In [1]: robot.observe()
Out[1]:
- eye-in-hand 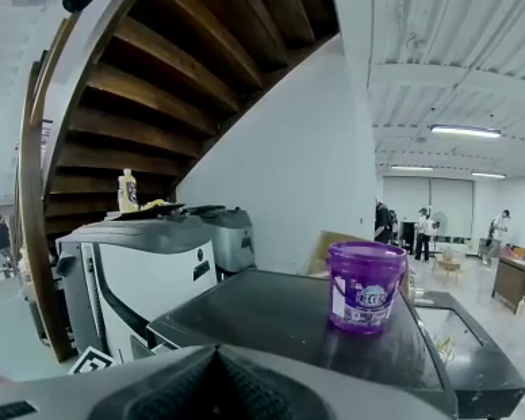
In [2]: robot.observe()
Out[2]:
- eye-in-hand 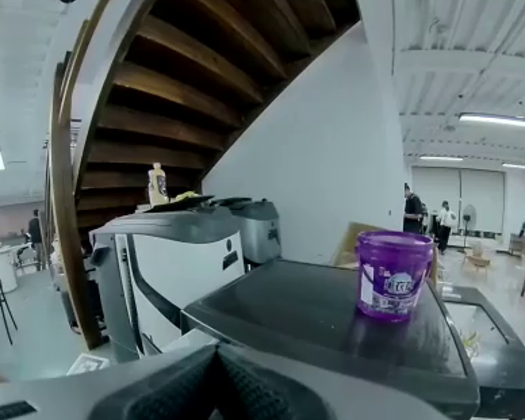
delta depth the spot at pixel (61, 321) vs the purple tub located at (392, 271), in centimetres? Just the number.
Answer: 98
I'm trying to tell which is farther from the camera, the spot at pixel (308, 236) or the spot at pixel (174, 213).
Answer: spot at pixel (308, 236)
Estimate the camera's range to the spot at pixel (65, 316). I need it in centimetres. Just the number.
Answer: 148
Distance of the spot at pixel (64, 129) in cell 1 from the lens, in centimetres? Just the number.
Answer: 81
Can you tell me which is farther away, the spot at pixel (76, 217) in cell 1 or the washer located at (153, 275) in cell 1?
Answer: spot at pixel (76, 217) in cell 1
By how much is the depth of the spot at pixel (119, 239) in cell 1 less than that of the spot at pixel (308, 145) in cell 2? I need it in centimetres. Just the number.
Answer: 112
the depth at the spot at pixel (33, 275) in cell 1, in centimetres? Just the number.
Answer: 84
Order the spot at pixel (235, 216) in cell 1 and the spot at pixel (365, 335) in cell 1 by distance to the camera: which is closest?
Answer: spot at pixel (365, 335) in cell 1
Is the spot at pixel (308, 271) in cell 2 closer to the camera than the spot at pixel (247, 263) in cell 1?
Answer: yes
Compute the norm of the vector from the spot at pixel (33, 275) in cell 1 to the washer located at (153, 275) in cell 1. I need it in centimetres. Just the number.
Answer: 129
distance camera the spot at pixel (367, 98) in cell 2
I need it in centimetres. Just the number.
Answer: 149
